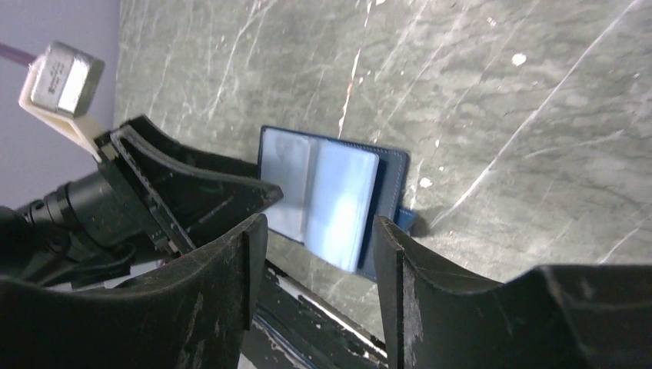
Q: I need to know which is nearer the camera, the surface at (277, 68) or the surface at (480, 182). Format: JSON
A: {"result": "surface at (480, 182)"}
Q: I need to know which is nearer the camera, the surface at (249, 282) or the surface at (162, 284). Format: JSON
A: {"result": "surface at (162, 284)"}
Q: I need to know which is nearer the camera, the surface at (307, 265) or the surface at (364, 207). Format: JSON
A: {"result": "surface at (364, 207)"}
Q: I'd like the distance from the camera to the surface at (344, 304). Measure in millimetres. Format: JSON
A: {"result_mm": 289}
